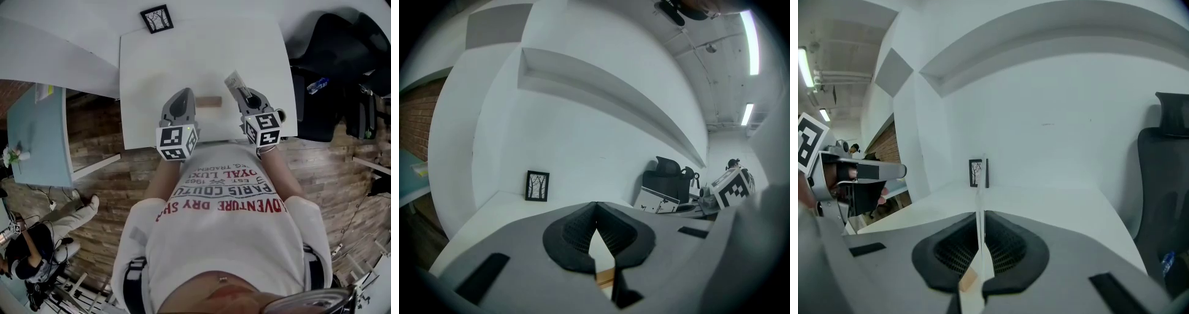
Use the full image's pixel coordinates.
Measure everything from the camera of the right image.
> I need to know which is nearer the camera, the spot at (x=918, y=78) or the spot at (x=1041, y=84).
spot at (x=1041, y=84)
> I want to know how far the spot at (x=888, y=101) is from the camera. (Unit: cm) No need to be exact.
79
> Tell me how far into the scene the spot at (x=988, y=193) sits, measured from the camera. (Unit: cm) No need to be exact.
50
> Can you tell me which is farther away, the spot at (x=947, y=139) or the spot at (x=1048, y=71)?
spot at (x=947, y=139)
